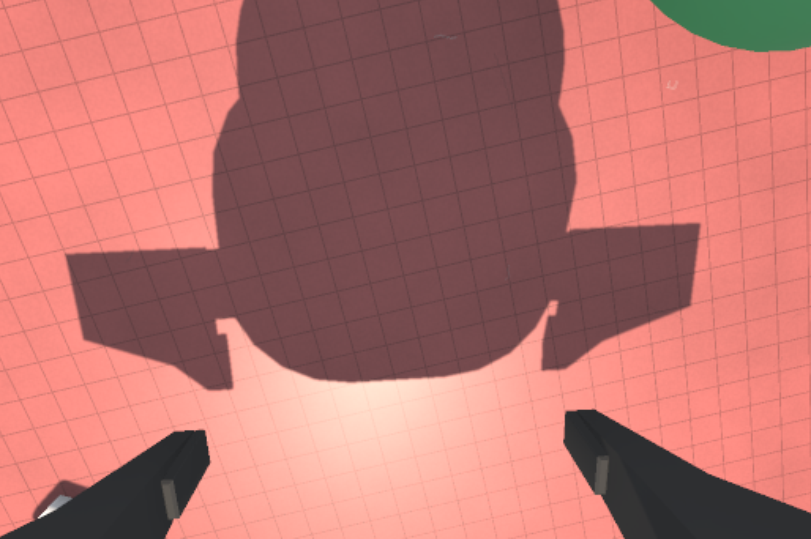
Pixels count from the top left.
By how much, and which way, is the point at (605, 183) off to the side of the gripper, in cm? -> right by 5.2
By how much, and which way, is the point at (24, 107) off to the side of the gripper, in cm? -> left by 7.7
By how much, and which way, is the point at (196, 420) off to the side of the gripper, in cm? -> left by 4.9
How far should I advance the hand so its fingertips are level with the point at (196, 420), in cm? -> 1.7
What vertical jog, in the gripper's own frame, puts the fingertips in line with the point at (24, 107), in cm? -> up by 7.0
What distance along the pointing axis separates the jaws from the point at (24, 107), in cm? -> 1.8
